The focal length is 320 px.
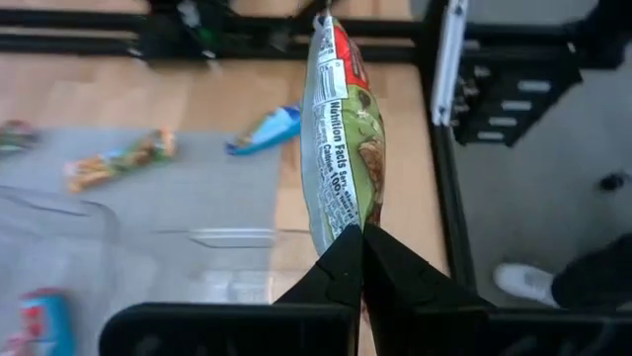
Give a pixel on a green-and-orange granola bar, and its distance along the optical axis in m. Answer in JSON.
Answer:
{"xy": [340, 129], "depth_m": 0.121}

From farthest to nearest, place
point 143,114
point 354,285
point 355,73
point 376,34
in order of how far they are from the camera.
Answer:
point 376,34
point 143,114
point 355,73
point 354,285

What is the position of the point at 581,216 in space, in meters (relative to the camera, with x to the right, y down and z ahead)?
(1.032, 0.136, 1.243)

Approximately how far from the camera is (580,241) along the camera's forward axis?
3.928 ft

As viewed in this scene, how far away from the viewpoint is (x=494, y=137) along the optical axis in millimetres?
600

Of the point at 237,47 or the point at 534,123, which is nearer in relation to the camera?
the point at 237,47

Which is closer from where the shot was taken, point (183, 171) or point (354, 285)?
point (354, 285)

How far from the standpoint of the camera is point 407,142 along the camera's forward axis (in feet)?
1.375

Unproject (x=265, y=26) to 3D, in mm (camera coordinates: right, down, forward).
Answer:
(-80, -233, 477)

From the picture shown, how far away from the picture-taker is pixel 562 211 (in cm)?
125.1

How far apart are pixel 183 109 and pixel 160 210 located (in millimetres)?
150

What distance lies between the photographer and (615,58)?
1.491 ft

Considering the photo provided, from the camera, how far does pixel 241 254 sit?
34.9cm

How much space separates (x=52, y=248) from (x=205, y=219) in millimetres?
169

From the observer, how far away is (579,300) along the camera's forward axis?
0.957 meters

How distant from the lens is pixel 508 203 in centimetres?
126.5

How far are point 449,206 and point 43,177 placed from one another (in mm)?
496

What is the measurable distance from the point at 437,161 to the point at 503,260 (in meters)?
0.983
